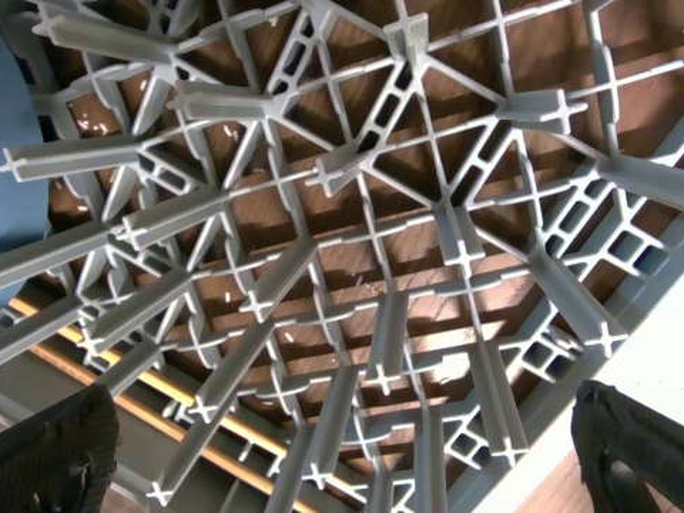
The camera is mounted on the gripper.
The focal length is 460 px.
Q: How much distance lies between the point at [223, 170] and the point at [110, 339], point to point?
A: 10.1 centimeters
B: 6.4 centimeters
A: A: 10.1 centimeters
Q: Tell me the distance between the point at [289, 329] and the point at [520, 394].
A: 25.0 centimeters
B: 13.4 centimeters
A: B: 13.4 centimeters
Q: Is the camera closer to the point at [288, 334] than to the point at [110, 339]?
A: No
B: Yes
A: A: No
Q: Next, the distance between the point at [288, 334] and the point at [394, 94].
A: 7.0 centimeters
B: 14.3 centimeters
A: B: 14.3 centimeters
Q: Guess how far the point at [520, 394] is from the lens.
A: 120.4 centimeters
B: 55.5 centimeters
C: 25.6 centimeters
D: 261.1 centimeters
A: C: 25.6 centimeters
